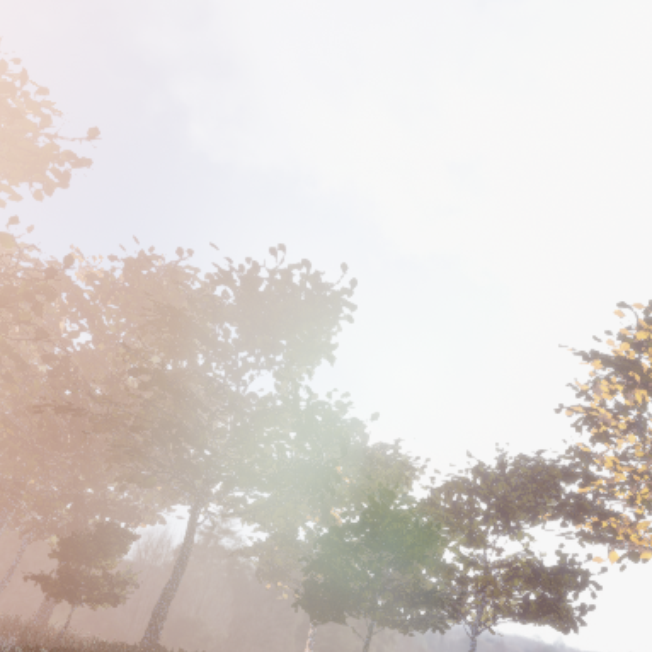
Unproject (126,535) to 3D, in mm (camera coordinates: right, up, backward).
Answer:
(-13042, -14323, -37648)

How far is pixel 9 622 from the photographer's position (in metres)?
44.4

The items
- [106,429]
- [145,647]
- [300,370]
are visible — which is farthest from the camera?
[300,370]

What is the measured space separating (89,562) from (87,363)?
22427 mm

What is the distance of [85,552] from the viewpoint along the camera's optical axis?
37.2 meters

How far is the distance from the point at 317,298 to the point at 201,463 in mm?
13413

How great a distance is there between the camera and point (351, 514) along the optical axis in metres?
47.4

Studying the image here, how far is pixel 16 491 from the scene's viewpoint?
48.9 meters

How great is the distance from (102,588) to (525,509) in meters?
30.2

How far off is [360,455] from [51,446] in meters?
25.9

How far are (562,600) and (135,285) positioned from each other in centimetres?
4478

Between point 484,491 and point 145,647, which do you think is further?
point 484,491

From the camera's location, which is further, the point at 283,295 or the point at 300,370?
the point at 300,370

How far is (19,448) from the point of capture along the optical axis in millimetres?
50095

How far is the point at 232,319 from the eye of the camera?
37305 millimetres

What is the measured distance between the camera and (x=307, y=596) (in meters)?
21.4

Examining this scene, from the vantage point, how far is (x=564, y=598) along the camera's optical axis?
3359cm

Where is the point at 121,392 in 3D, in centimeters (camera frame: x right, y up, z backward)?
(-1624, -583, -4713)

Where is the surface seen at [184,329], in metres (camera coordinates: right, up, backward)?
(-9.25, -0.56, -39.05)

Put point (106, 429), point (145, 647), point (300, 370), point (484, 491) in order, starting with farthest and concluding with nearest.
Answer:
point (300, 370) → point (484, 491) → point (106, 429) → point (145, 647)

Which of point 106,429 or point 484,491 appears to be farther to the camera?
point 484,491

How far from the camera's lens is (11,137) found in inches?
1585

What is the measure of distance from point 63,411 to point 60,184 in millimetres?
20564
